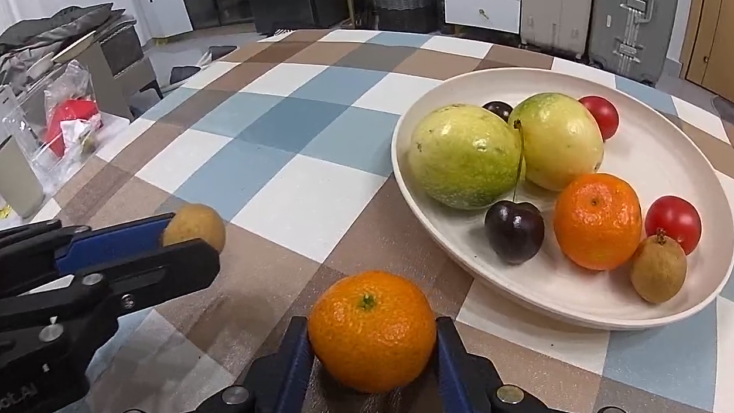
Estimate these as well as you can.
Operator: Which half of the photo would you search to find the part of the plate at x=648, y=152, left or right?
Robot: right
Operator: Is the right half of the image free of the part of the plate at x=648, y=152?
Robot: no
